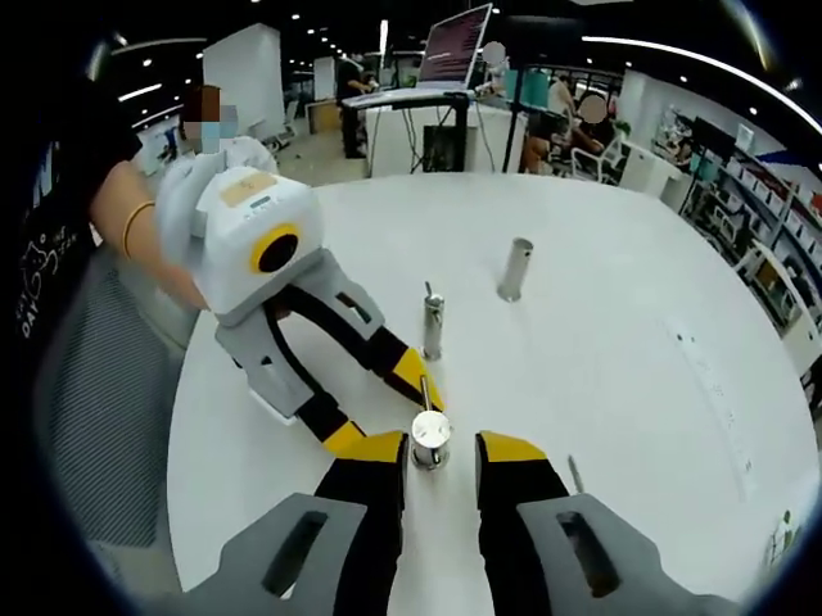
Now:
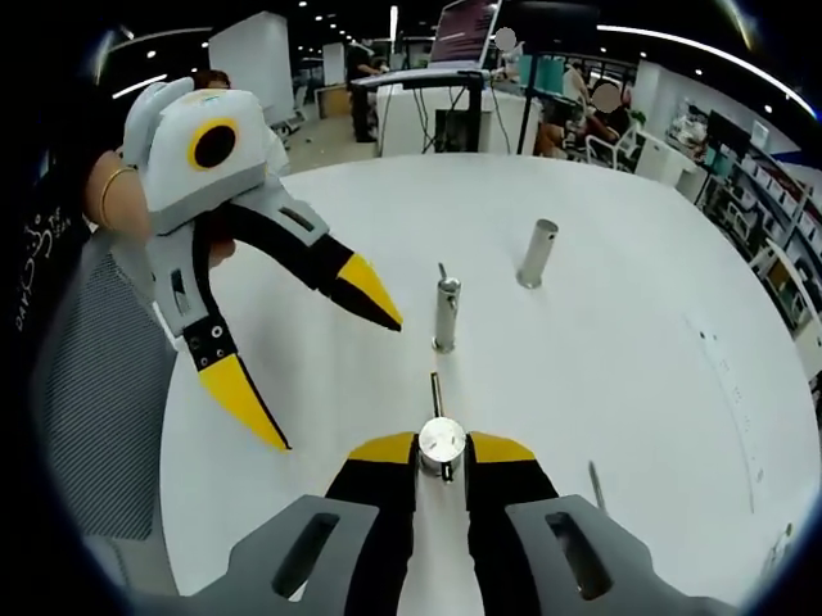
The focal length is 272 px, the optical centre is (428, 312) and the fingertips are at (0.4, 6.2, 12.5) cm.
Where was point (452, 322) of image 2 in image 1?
[438, 334]
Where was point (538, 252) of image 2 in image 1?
[516, 268]
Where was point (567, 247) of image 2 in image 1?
[546, 260]
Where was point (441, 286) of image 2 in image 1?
[427, 302]
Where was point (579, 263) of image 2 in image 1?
[557, 276]
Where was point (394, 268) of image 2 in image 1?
[385, 285]
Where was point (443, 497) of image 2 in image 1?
[437, 489]
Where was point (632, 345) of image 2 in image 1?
[607, 349]
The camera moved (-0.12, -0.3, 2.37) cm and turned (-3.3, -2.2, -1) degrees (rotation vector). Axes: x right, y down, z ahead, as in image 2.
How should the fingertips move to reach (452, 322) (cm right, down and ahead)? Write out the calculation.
Match in image 1: (438, 334)
Lens distortion: small
Corrected for the turn = (438, 334) rotated by (3.3, 2.2, 1) degrees = (448, 319)
Shift in x = 448 - 452 = -4 px, too small to triangulate
Estimated depth ≈ 17.3 cm
Right of the camera = (x - centre x) * depth / focal length = (452 - 428) * 17.3 / 272 = 1.5 cm
Down from the camera = (y - centre y) * depth / focal length = (322 - 312) * 17.3 / 272 = 0.6 cm
From the fingertips = (right, down, depth) - fingertips = (1.5, 0.6, 17.3) - (0.4, 6.2, 12.5) = (1.1, -5.6, 4.8) cm
Between the fingers? no
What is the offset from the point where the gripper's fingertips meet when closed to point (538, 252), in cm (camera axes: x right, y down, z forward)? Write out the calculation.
Match in image 1: (516, 268)
Lens distortion: small
Corrected for the turn = (516, 268) rotated by (3.3, 2.2, 1) degrees = (530, 253)
Shift in x = 530 - 538 = -8 px, too small to triangulate
Estimated depth ≈ 21.1 cm
Right of the camera ≈ 9.2 cm
Down from the camera ≈ -5.0 cm
From the fingertips = (right, down, depth) - fingertips = (9.2, -5.0, 21.1) - (0.4, 6.2, 12.5) = (8.8, -11.2, 8.6) cm
Between the fingers? no
